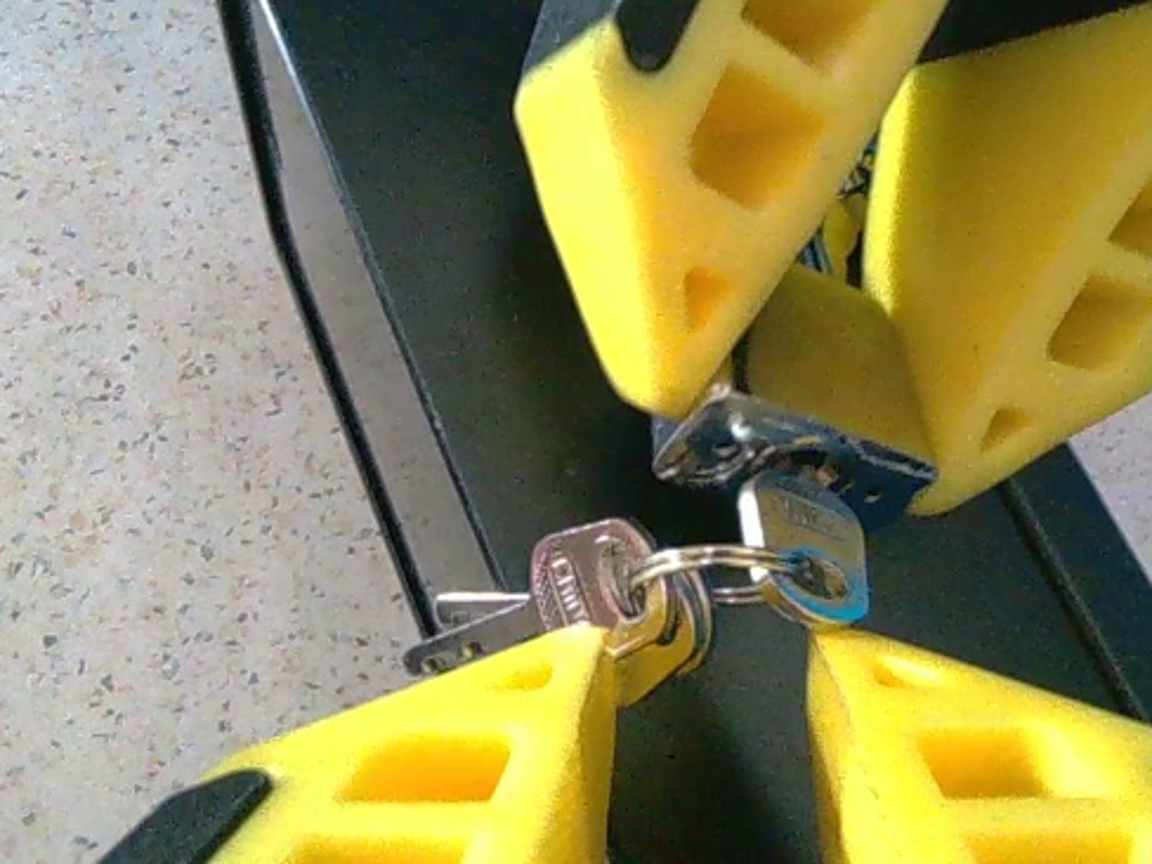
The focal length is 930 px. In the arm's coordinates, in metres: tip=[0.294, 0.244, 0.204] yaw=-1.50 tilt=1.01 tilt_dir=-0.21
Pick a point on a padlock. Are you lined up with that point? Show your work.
Padlock: at (789, 447)
Spot straight below the gripper: (710, 674)
Error right in the picture ≈ 0.002 m
Error up in the picture ≈ 0.021 m
Picture right, in the arm's axes = (cos(yaw), sin(yaw)) = (cos(-1.50), sin(-1.50)) = (0.071, -0.997)
Picture up, in the arm's axes = (-sin(yaw), cos(yaw)) = (0.997, 0.071)
Move = error right × picture right + error up × picture up = 0.002 × (0.071, -0.997) + 0.021 × (0.997, 0.071) = (0.021, -0.001) m
New position = tip + move = (0.294, 0.244) + (0.021, -0.001) = (0.315, 0.243) m
Distance to move = √(0.021² + (-0.001)²) = 0.021 m
Lined up (within 0.02 m)? 0.021 ≥ 0.02, so no
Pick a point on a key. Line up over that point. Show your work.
Key: at (799, 529)
Spot straight below the gripper: (710, 674)
Error right in the picture ≈ 0.005 m
Error up in the picture ≈ 0.013 m
Picture right, in the arm's axes = (cos(yaw), sin(yaw)) = (cos(-1.50), sin(-1.50)) = (0.071, -0.997)
Picture up, in the arm's axes = (-sin(yaw), cos(yaw)) = (0.997, 0.071)
Move = error right × picture right + error up × picture up = 0.005 × (0.071, -0.997) + 0.013 × (0.997, 0.071) = (0.013, -0.004) m
New position = tip + move = (0.294, 0.244) + (0.013, -0.004) = (0.307, 0.240) m
Distance to move = √(0.013² + (-0.004)²) = 0.014 m
Already lined up (within 0.02 m)? 0.014 < 0.02, so yes
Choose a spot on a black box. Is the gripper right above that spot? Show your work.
Black box: at (388, 38)
Spot straight below the gripper: (710, 674)
Error right in the picture ≈ -0.043 m
Error up in the picture ≈ 0.088 m
Picture right, in the arm's axes = (cos(yaw), sin(yaw)) = (cos(-1.50), sin(-1.50)) = (0.071, -0.997)
Picture up, in the arm's axes = (-sin(yaw), cos(yaw)) = (0.997, 0.071)
Move = error right × picture right + error up × picture up = -0.043 × (0.071, -0.997) + 0.088 × (0.997, 0.071) = (0.085, 0.049) m
New position = tip + move = (0.294, 0.244) + (0.085, 0.049) = (0.379, 0.293) m
Distance to move = √(0.085² + 0.049²) = 0.098 m
Lined up (within 0.02 m)? 0.098 ≥ 0.02, so no
